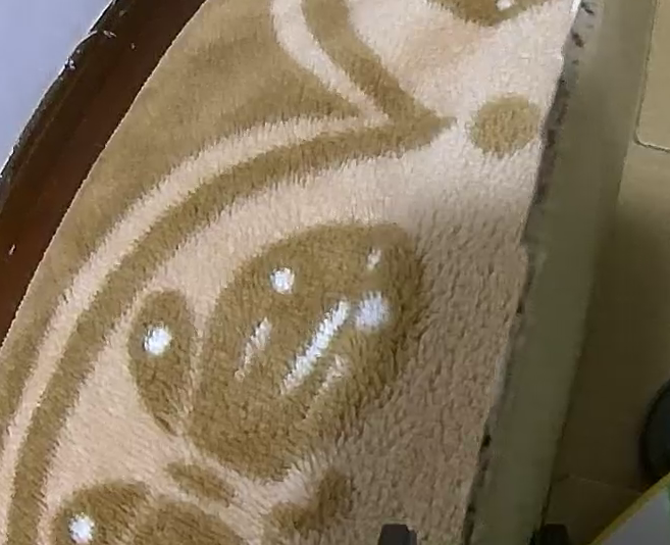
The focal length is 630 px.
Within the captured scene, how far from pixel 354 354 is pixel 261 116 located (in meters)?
0.112

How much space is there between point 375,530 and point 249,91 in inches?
7.17

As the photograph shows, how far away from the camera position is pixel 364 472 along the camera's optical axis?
170 mm

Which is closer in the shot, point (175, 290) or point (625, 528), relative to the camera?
point (625, 528)

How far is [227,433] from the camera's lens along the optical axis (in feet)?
0.648

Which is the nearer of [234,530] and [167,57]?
[234,530]

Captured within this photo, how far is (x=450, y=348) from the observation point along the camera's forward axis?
174 millimetres

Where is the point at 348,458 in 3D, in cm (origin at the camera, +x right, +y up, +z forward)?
(0.3, -5.2, 17.4)

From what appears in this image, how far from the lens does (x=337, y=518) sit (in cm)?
16.8

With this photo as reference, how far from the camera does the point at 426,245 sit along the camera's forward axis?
0.628 ft

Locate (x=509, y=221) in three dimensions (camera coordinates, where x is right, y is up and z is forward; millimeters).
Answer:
(51, 16, 183)

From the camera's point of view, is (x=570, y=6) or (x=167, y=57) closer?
(x=570, y=6)

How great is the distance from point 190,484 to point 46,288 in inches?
5.08

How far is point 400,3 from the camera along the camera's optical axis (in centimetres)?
24.5

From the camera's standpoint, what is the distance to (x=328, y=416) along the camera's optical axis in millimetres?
183

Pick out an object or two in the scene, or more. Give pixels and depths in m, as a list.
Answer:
- patterned rug (236, 288): 0.218 m

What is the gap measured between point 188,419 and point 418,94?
137 mm

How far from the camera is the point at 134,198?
26.2 centimetres
